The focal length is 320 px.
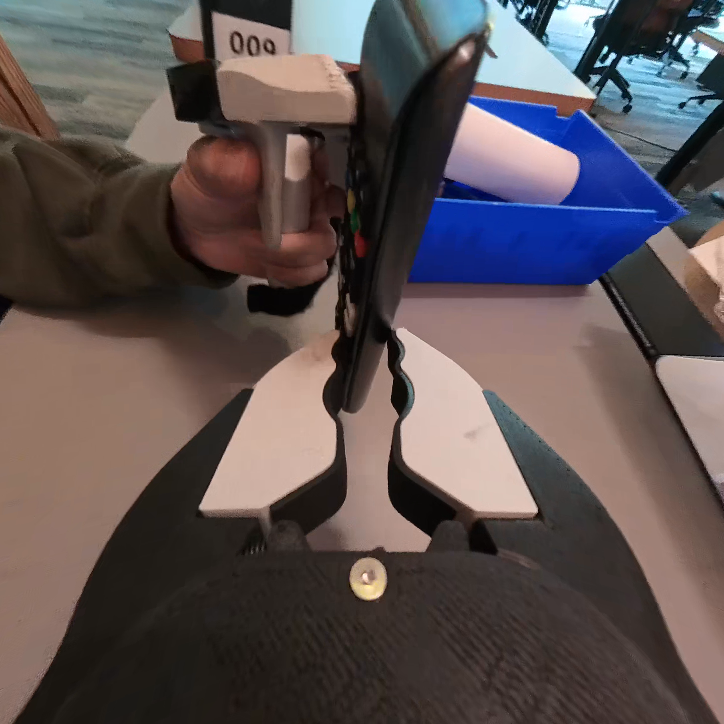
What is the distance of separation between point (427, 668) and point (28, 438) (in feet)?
0.94

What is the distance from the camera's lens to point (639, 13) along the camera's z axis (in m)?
2.14

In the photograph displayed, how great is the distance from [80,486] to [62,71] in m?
3.04

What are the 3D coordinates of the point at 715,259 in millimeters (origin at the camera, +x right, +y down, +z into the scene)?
(254, -75, 225)

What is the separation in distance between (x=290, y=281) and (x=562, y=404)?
0.835ft

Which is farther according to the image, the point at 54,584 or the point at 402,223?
the point at 54,584

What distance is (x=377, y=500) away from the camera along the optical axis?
22.6 cm

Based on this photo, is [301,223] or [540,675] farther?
[301,223]

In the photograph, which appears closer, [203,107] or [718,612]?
[203,107]

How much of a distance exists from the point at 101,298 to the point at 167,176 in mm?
137

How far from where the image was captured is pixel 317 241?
0.578 feet

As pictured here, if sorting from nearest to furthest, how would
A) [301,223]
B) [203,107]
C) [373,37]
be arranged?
1. [373,37]
2. [203,107]
3. [301,223]

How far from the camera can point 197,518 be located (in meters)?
0.06

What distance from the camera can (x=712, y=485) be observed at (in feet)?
0.86

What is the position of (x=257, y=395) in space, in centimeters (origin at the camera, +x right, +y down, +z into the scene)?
(-3.0, 0.9, 9.3)

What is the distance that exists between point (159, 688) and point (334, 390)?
69 millimetres

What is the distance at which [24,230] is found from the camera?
0.749 feet

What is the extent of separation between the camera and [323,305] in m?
0.31

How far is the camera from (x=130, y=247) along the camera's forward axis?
0.23 m

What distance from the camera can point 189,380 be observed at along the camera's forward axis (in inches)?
9.94

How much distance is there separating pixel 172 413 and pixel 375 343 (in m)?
0.19

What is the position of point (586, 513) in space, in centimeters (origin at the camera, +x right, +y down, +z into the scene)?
(4.4, 3.0, 6.3)

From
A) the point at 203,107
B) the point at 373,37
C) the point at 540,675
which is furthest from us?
the point at 203,107
